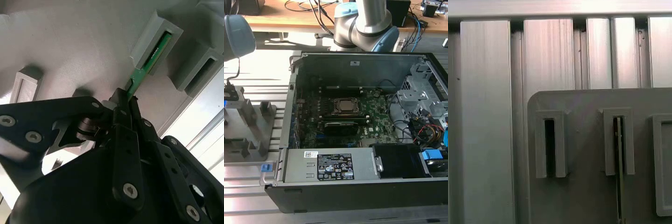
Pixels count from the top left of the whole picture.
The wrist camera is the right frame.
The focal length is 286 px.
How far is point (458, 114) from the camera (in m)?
0.178
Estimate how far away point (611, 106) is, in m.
0.171
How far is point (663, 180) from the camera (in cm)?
16.2
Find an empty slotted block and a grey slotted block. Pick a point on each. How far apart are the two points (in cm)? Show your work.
Empty slotted block: at (551, 144), depth ≈ 15.2 cm
Grey slotted block: at (604, 145), depth ≈ 15.6 cm
Gap across the image ≈ 2.9 cm
Depth gap = 15.6 − 15.2 = 0.4 cm
Distance = √(gap across the image² + depth gap²) = √(2.9² + 0.4²) = 2.9 cm
